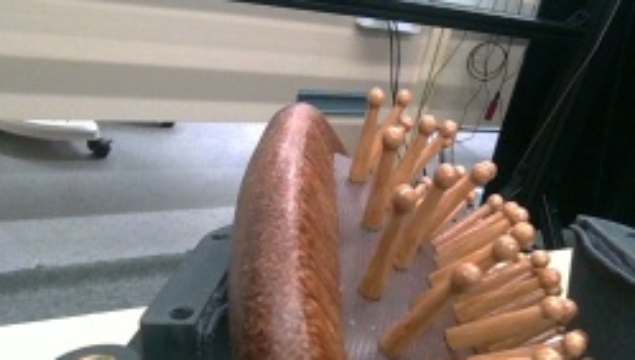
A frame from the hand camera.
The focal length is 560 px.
* **the spot at pixel 595,118 depth from viewpoint:** 1.32 m
* **the wooden paddle hairbrush at 297,343 depth from viewpoint:** 0.06 m
* **the spot at pixel 144,128 depth from viewpoint:** 1.98 m
